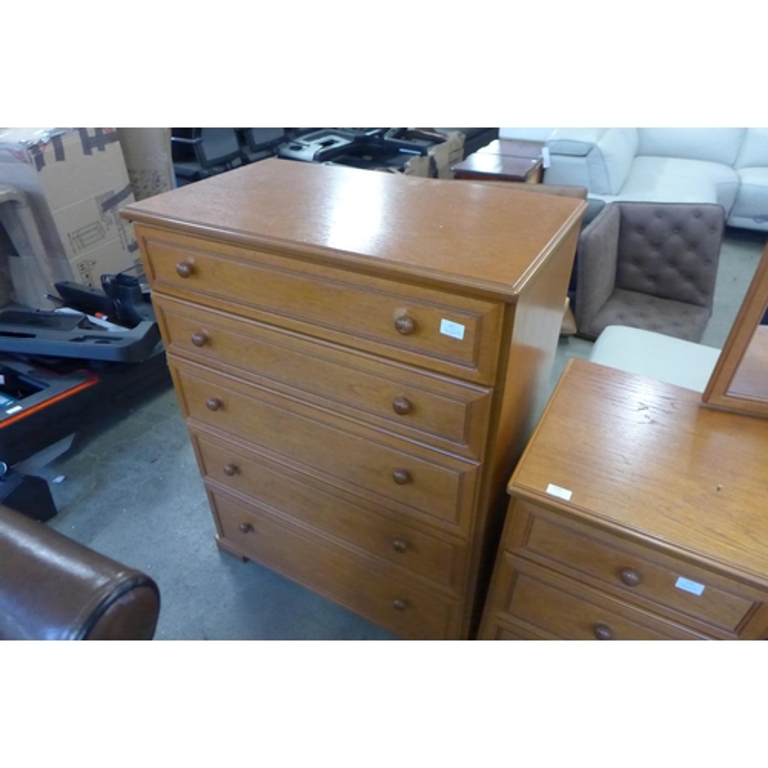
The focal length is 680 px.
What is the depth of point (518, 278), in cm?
116.2
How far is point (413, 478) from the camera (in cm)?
142.5
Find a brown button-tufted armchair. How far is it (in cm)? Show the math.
Position in the image: (648, 268)
Edge pixels: (575, 307), (724, 226)
Size in pixels = sqrt((724 - 575)**2 + (307 - 226)**2) = 170 px
Physical size ~ 68.8 cm
Distance = focal length * physical size / size in pixels = 680 * 68.8 / 170 = 275.2 cm
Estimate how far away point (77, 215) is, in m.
2.772
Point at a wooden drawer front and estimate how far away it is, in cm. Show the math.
Position in the image: (337, 304)
Edge pixels: (149, 258), (496, 344)
Size in pixels = sqrt((496 - 149)**2 + (344 - 258)**2) = 357 px
Physical size ~ 68.1 cm
Distance = focal length * physical size / size in pixels = 680 * 68.1 / 357 = 129.7 cm
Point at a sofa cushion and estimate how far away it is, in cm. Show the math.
Position in the image: (681, 182)
Edge pixels: (627, 178), (738, 185)
Size in pixels = sqrt((738 - 627)**2 + (185 - 178)**2) = 111 px
Physical size ~ 58.3 cm
Distance = focal length * physical size / size in pixels = 680 * 58.3 / 111 = 357.2 cm
